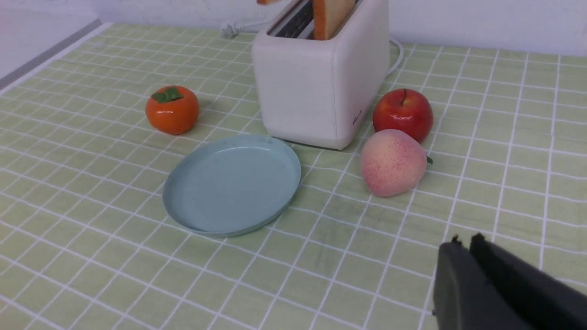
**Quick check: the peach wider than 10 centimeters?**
No

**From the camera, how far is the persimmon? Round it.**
65 centimeters

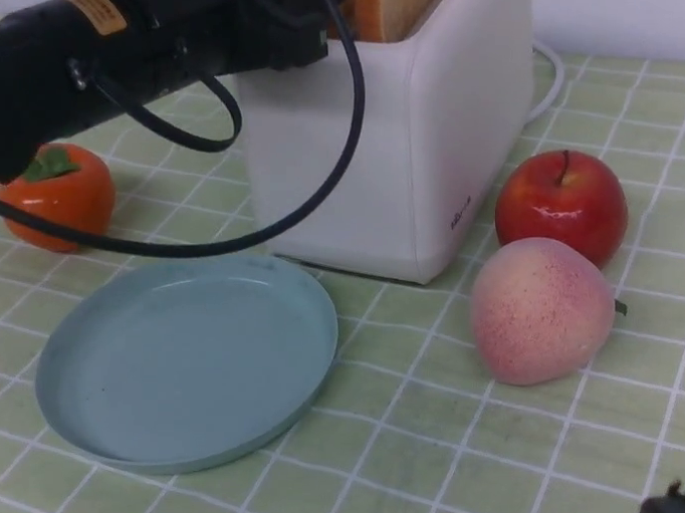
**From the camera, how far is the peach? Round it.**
48 centimeters

